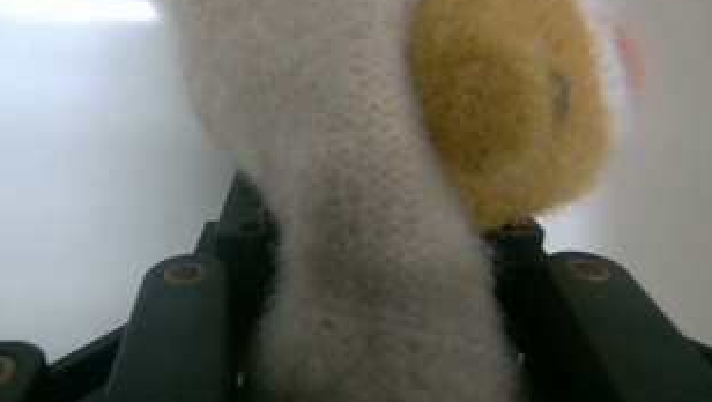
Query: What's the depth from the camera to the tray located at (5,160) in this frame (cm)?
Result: 11.0cm
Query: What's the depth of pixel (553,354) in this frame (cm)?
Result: 7.0cm
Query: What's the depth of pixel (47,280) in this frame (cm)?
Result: 11.3cm
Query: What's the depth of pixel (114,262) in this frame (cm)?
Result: 11.8cm
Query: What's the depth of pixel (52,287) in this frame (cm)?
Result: 11.3cm
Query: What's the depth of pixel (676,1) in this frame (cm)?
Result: 17.2cm
